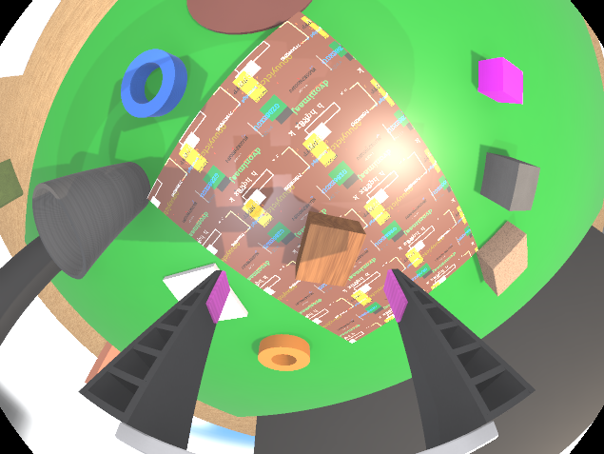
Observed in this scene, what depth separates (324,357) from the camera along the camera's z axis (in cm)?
27.0

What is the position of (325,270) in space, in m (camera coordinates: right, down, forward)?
(0.015, 0.028, 0.137)

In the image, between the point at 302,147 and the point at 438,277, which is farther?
the point at 438,277

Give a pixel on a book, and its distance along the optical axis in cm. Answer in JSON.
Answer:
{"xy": [318, 160], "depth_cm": 12.4}

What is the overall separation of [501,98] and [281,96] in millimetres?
189

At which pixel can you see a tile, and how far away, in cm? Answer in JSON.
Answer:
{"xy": [196, 276], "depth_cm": 19.3}

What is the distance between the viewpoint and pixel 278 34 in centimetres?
8.9

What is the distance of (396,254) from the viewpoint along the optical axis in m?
0.156

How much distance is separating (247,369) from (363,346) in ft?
0.604

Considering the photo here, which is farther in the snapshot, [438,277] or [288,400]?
[288,400]

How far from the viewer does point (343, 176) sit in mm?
129

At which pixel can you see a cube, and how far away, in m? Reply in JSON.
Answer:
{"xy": [510, 182], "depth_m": 0.122}

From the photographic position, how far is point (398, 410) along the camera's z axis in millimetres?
351

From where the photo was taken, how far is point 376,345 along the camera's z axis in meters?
0.261

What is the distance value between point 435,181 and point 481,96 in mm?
108

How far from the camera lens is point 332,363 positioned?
27.9 centimetres

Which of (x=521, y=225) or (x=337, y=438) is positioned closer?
(x=521, y=225)

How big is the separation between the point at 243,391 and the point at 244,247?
37.5 centimetres

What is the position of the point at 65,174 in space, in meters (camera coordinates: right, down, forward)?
(-0.278, -0.061, 0.141)

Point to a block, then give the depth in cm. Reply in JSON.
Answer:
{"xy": [328, 249], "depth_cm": 13.0}

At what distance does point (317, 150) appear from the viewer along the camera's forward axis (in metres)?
0.122

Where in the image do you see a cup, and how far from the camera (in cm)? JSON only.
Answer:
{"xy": [88, 212], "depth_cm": 8.3}
